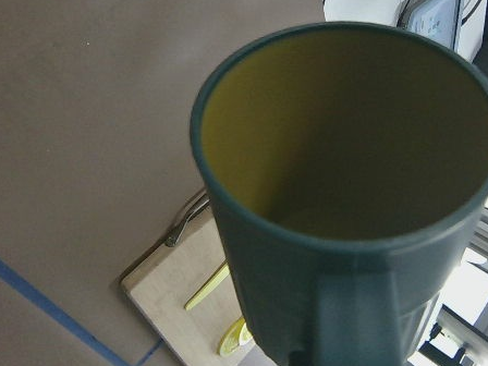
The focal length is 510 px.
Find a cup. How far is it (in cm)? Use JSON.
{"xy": [330, 241], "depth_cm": 10.0}
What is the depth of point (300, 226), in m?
0.196
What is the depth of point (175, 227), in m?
0.535
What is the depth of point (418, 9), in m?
0.947
